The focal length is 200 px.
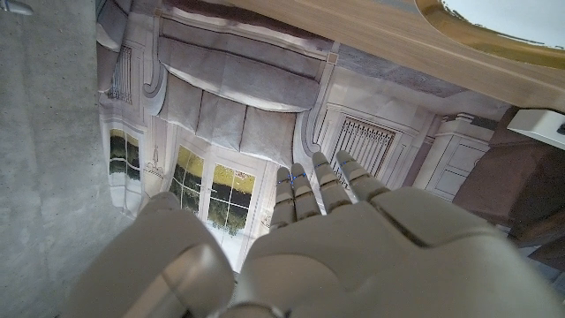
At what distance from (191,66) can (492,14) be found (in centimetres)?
70.0

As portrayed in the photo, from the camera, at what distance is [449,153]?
0.54 metres

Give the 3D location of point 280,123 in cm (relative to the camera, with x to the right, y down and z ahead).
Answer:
(0.5, -12.0, 61.5)

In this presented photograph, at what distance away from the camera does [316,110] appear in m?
0.57

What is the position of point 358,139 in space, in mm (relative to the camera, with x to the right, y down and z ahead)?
(230, -68, 563)

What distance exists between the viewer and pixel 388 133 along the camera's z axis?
553 millimetres

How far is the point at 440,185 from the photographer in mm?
569

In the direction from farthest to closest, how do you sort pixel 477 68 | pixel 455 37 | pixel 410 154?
pixel 410 154, pixel 477 68, pixel 455 37

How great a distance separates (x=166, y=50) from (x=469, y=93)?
889 mm

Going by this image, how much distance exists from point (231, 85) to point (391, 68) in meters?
0.45

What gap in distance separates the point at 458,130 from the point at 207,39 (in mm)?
753

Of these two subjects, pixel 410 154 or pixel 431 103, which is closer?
pixel 431 103

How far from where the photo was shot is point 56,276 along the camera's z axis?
0.96 meters

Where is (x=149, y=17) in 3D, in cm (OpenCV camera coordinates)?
(-42.5, -44.7, 64.7)

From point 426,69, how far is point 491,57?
0.14 meters

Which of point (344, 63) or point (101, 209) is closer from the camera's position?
point (344, 63)

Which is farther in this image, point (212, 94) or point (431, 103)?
point (212, 94)

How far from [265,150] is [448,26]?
19.29 inches

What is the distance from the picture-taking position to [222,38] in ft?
1.96

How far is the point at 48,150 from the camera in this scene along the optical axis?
73.6 cm

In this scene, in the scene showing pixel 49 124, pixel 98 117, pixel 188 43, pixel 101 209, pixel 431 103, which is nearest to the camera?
pixel 431 103

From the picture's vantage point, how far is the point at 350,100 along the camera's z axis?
543 mm

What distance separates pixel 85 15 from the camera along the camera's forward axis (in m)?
0.65
